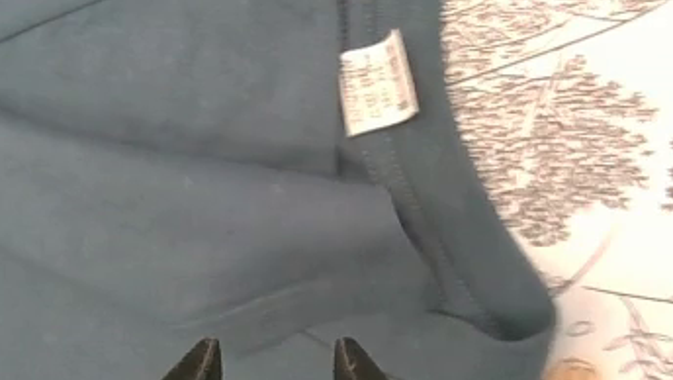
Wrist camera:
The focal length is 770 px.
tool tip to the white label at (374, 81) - 12.0 cm
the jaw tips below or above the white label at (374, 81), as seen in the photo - below
